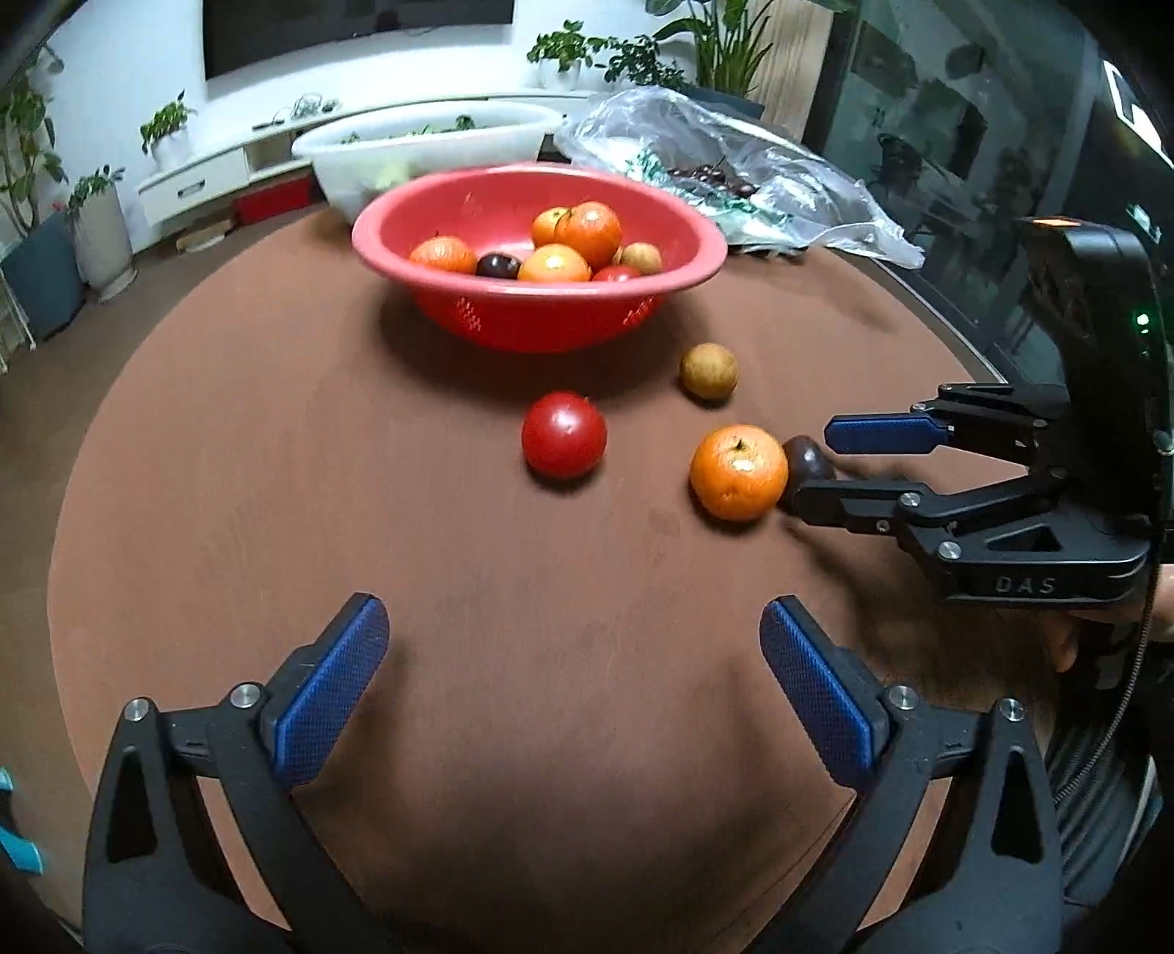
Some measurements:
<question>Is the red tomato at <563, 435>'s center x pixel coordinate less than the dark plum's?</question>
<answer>Yes.</answer>
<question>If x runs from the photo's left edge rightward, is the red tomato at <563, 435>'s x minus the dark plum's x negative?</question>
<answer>Yes.</answer>
